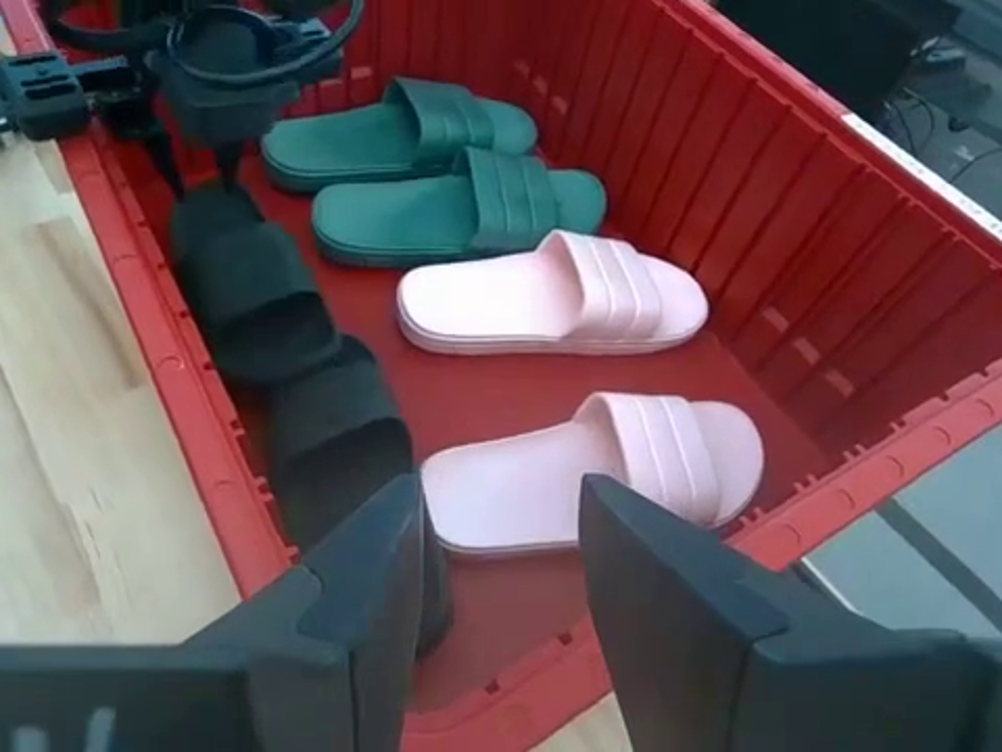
1. How wide is the pale pink slide at (579, 299) where the fingers would close on it? [cm] Roughly is fine. Spell it out.
Ten centimetres
2. What distance is the strap at (508, 178) from the camera at? [cm] Roughly is fine. Spell it out.
Fifty-seven centimetres
3. What's the biggest dimension of the pale pink slide at (579, 299)? [cm] Roughly is fine. Spell it out.
Twenty-six centimetres
4. Estimate the distance that separates the strap at (508, 178) and the pale pink slide at (579, 299). [cm] Roughly is fine. Spell it out.
Thirteen centimetres
